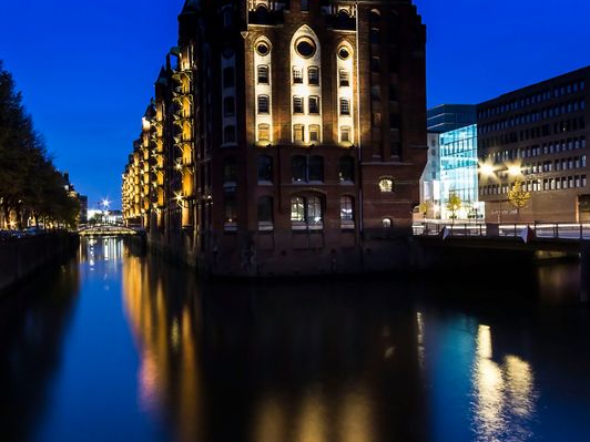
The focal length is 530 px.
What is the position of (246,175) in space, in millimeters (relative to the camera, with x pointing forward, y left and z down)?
(51065, 4806, -4420)

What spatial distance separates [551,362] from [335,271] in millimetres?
30529

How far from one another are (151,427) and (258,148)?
1509 inches

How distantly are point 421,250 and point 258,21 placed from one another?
1140 inches

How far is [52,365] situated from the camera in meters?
22.7

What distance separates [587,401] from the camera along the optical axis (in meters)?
19.8

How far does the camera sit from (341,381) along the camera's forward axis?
2097 cm

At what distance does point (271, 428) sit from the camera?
15.9m

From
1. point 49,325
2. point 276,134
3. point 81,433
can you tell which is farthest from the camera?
point 276,134

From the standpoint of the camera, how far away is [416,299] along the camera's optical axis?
43.1 metres

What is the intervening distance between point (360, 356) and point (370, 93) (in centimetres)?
3766

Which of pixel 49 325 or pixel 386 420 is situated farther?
pixel 49 325

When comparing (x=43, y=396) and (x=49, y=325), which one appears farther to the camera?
(x=49, y=325)

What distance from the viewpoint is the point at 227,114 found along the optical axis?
52939 mm

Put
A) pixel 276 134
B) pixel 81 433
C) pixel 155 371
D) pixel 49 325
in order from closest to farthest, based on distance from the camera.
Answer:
pixel 81 433 → pixel 155 371 → pixel 49 325 → pixel 276 134

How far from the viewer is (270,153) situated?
52.4m

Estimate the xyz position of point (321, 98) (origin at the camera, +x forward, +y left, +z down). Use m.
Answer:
(54.51, -2.39, -12.47)

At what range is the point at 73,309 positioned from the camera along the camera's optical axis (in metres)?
37.0

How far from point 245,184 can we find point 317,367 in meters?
30.3

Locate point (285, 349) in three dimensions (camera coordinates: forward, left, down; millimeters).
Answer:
(25949, 559, 6197)

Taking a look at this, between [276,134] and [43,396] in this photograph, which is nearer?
[43,396]

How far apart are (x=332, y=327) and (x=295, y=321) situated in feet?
8.14

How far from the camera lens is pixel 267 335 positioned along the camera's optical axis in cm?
2907
